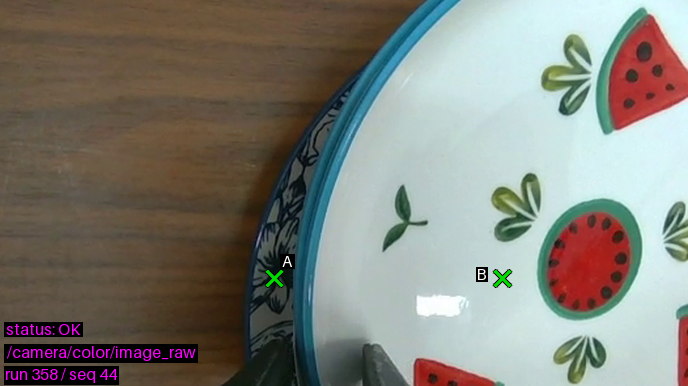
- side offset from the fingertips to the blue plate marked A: 1.6 centimetres to the left
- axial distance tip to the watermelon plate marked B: 2.5 centimetres
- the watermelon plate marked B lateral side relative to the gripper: right
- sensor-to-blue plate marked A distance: 15.9 centimetres
